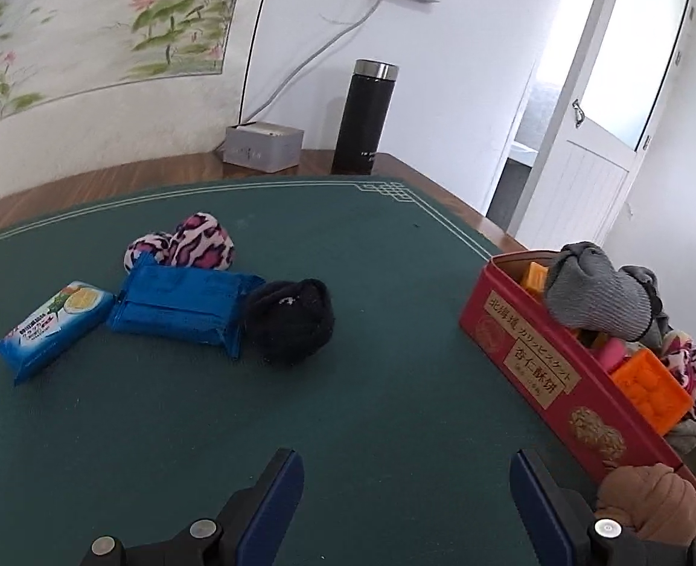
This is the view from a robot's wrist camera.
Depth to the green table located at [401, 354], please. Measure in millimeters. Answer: 252 millimeters
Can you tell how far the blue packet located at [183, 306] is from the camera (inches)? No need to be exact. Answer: 9 inches
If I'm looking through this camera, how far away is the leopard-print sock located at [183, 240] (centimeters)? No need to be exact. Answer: 25 centimeters
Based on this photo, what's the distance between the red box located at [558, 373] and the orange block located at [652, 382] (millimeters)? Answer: 67 millimeters
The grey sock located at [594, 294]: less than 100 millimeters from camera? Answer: no
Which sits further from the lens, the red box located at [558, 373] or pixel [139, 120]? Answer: pixel [139, 120]
